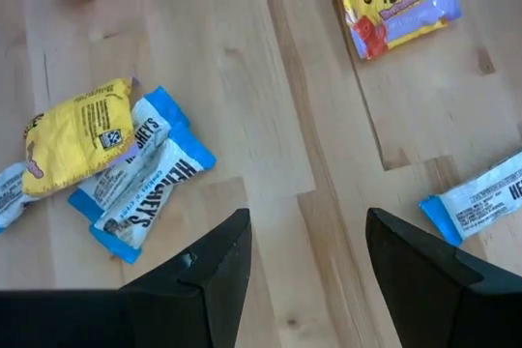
In this wrist-cam shot, is the yellow packet near (x=75, y=135) on the left or the right side of the fingers?
Answer:
left
Still short of the yellow packet near (x=75, y=135) after the jaws advance 1.6 inches straight ahead?
Answer:
yep
To aim the TCP right at the yellow packet near (x=75, y=135), is that up or down in the image?
Answer:
up
